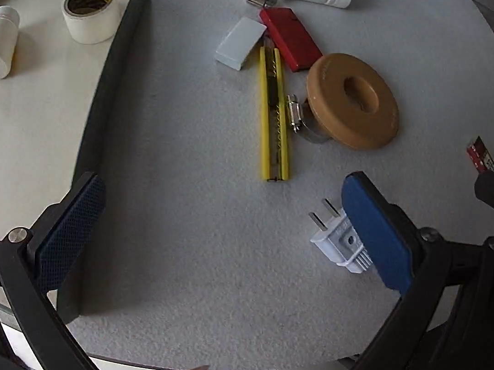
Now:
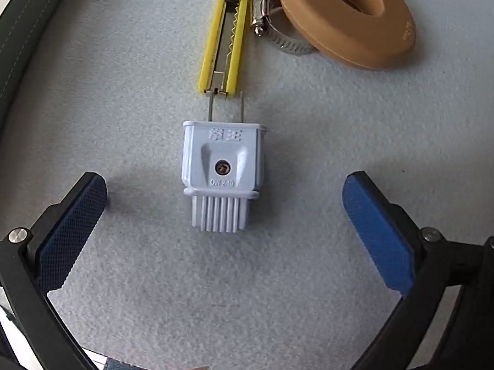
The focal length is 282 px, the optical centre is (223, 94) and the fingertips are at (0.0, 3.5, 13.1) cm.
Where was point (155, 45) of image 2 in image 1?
[219, 142]
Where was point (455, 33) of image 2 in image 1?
[426, 104]
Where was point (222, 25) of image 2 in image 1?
[270, 126]
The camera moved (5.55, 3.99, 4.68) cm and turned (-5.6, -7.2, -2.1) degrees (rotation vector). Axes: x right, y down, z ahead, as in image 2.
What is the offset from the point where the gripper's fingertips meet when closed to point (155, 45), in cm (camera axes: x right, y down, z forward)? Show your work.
Same point in image 1: (219, 142)
Lens distortion: small
Corrected for the turn = (219, 142) rotated by (5.6, 7.2, 2.1) degrees = (253, 115)
Disparity in x = 253 − 155 = 98 px
Pixels from centre = 253 − 223 = 30 px
Depth = (focal length × move right − pixels from centre × move ahead) / disparity = (282 × 5.55 − 30 × 4.68) / 98 = (1565.1 − 140.4) / 98 = 1424.7 / 98 = 14.5 cm
Right of the camera ≈ -3.7 cm
Down from the camera ≈ -2.7 cm
From the fingertips = (right, down, depth) − fingertips = (-3.7, -2.7, 14.5) − (0.0, 3.5, 13.1) = (-3.7, -6.2, 1.4) cm
Between the fingers? no
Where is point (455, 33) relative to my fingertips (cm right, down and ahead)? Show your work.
Same point in image 1: (426, 104)
Lens distortion: too large to triangulate
Depth ≈ 15.0 cm
Right of the camera ≈ 16.9 cm
Down from the camera ≈ -4.5 cm
From the fingertips = (right, down, depth) − fingertips = (16.9, -4.5, 15.0) − (0.0, 3.5, 13.1) = (16.9, -8.0, 1.9) cm
Between the fingers? no
